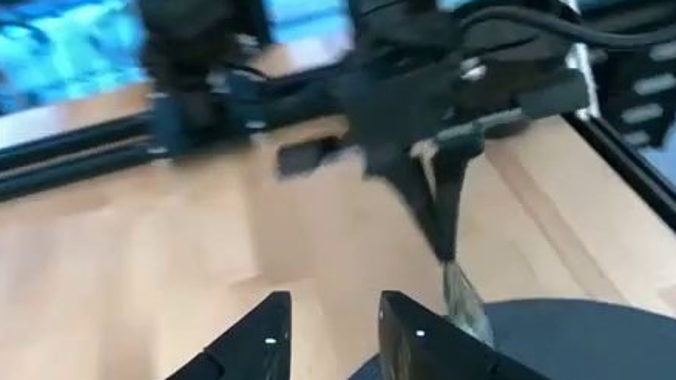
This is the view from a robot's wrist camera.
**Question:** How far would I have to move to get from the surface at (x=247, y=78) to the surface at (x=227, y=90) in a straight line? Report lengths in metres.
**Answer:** 0.038 metres

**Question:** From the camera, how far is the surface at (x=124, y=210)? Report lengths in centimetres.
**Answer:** 48.9 centimetres

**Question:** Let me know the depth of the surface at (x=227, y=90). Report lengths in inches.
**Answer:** 21.3 inches

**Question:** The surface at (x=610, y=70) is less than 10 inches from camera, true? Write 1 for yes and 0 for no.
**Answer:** 0

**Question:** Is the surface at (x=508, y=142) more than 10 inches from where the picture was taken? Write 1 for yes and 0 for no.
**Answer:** 1

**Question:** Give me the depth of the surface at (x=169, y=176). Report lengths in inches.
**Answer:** 20.4 inches

